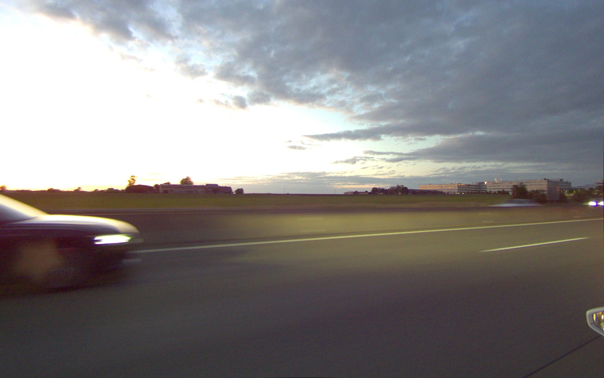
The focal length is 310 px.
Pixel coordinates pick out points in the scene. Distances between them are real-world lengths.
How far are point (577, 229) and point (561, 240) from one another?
16.4 ft

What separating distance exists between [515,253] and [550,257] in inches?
29.2

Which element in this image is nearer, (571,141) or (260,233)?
(260,233)

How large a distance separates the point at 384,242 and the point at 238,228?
177 inches

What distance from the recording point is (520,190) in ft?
213

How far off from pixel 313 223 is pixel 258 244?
279 centimetres

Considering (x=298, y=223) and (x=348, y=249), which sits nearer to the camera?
(x=348, y=249)

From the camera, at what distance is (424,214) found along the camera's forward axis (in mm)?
13921

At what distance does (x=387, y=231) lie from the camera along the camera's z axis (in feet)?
39.9

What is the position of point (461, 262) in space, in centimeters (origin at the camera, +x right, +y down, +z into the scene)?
(351, 152, 689)

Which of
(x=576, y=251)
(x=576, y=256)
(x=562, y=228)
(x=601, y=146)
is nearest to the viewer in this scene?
(x=576, y=256)

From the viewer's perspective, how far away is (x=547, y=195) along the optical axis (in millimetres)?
67184

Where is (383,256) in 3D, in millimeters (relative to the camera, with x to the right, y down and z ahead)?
(1890, 1481, 7366)

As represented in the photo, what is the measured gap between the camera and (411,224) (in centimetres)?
1325

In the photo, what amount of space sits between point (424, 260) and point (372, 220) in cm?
527

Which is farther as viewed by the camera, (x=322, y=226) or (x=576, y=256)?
(x=322, y=226)

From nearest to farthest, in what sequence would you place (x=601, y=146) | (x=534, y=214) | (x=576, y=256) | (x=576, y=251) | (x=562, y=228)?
1. (x=576, y=256)
2. (x=576, y=251)
3. (x=601, y=146)
4. (x=562, y=228)
5. (x=534, y=214)

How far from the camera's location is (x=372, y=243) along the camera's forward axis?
916 centimetres

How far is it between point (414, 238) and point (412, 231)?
81.5 inches

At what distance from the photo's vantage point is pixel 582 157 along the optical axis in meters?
11.7

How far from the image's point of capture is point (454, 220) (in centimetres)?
1485

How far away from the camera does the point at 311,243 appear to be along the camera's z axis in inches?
349

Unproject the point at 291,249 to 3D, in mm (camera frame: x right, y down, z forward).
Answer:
(-327, 1436, 7915)
